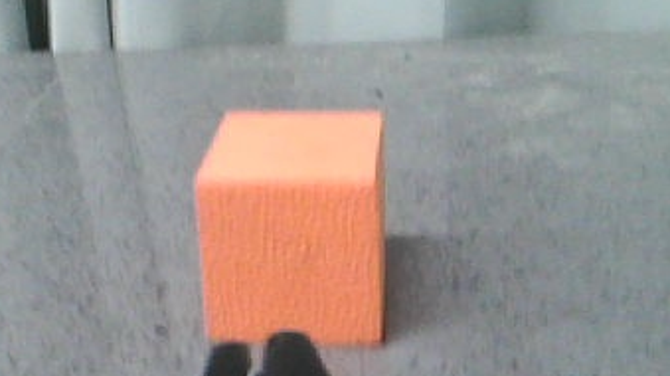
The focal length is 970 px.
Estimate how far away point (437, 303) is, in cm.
34.8
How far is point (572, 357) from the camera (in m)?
0.31
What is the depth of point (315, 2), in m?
0.68
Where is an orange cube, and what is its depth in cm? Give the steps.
Location: (291, 192)
Edge pixels: (198, 227), (382, 227)
Span in pixels = 382 - 198 = 184 px
Physical span ≈ 6.0 cm
Depth = focal length × physical span / span in pixels = 970 × 6.0 / 184 = 31.6 cm
